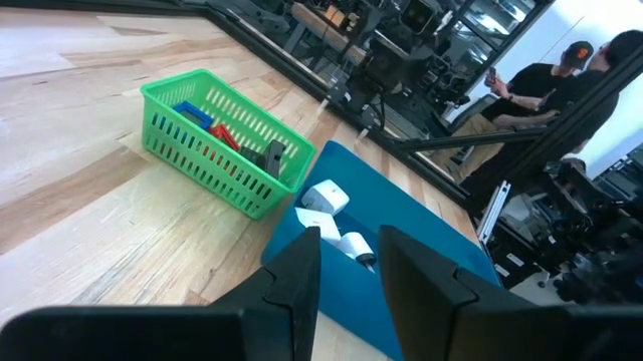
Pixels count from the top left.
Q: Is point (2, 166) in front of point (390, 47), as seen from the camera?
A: yes
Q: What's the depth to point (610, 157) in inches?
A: 158.5
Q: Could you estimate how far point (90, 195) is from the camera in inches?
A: 9.2
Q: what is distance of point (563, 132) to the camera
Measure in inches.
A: 25.9
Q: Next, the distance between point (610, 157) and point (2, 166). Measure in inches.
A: 212.5
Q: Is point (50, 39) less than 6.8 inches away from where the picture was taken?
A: no
